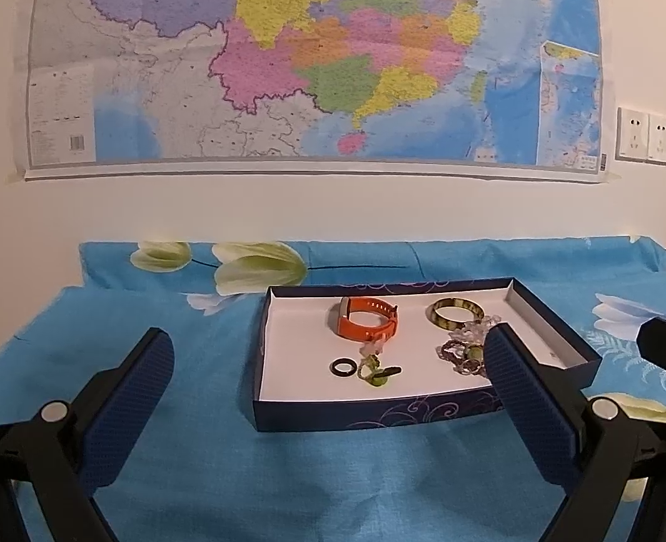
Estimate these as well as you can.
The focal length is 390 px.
What is the depth value of the surface at 601,16? Tell me briefly. -> I'd say 404 mm.
Is the surface at 99,69 nearer the camera than the surface at 101,425, or is it the reverse? Tell me briefly. -> I'd say the surface at 101,425.
In terms of depth, which comes first from the camera: the surface at 640,341 or the surface at 47,196? Tell me briefly. -> That's the surface at 640,341.
Determine the distance from the surface at 334,94 to the surface at 631,146. Tell me briefly. -> Straight line: 517 mm.
the depth at the surface at 631,146? Tell me briefly. -> 489 mm, roughly.
Tell me how far it is between the surface at 101,425 and the surface at 99,69. Tell me briefly. -> I'd say 521 mm.
The surface at 334,94 — depth? Tell me briefly. -> Roughly 441 mm from the viewpoint.
